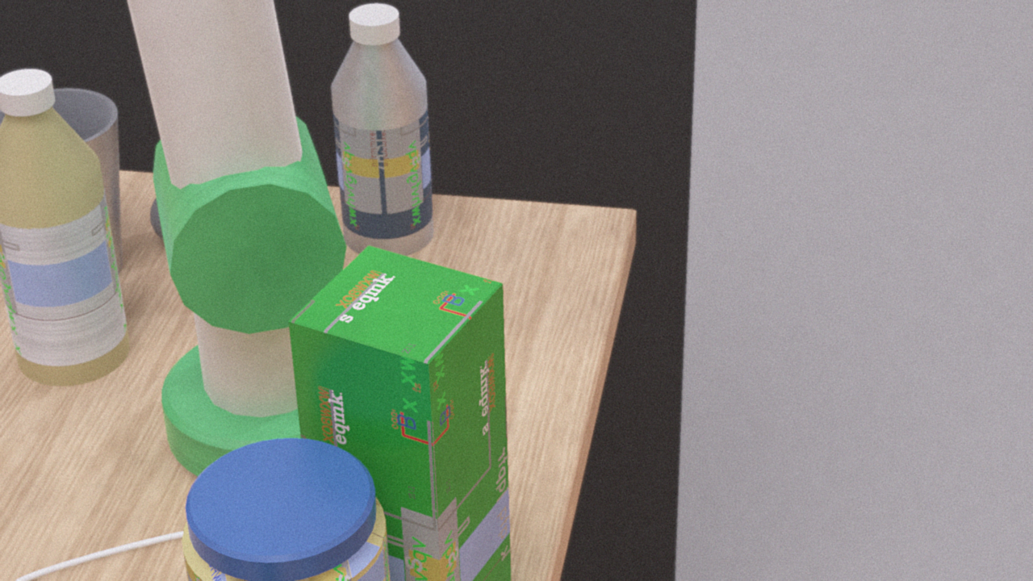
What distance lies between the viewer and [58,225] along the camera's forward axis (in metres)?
1.067

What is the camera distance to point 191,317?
1183mm

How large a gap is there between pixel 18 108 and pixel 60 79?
0.642 m

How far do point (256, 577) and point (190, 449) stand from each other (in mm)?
272

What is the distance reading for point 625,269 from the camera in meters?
1.237

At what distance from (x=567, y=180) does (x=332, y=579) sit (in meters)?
0.879

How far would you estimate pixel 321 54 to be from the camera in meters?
1.607

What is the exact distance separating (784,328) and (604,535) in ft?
2.862

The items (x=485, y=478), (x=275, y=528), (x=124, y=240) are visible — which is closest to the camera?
(x=275, y=528)

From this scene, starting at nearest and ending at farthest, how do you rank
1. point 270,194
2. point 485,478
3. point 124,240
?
point 485,478
point 270,194
point 124,240

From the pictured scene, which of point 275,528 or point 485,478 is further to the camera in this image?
point 485,478

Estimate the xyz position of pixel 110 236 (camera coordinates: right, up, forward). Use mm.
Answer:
(-235, 31, 1108)

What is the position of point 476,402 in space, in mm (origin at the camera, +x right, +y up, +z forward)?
(-18, -50, 851)

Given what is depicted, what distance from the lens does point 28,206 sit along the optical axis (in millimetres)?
1057

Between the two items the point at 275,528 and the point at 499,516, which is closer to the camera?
the point at 275,528

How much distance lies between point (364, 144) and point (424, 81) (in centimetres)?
5.5

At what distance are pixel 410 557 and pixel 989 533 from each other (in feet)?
5.153

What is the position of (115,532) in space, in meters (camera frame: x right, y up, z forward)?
(-0.213, -0.129, 1.019)

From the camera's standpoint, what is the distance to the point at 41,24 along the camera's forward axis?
1.638 meters

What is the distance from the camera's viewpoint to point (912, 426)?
247.3 cm

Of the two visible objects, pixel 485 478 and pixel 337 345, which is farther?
pixel 485 478

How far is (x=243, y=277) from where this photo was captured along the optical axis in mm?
973

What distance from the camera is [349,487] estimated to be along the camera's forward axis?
0.811 metres
